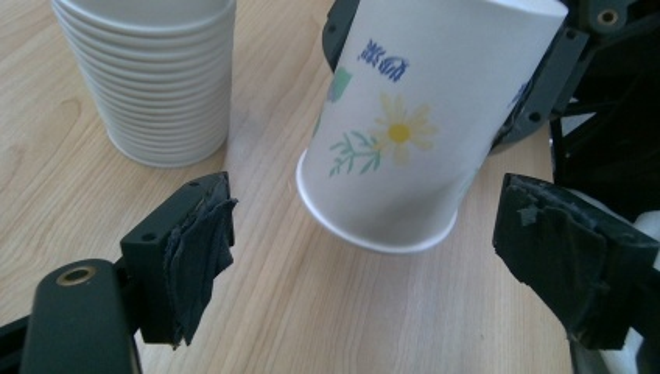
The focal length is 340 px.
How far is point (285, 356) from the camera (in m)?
0.170
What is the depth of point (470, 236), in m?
0.239
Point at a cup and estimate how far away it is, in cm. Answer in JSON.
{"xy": [441, 58], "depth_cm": 8.2}
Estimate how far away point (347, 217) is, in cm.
11.7
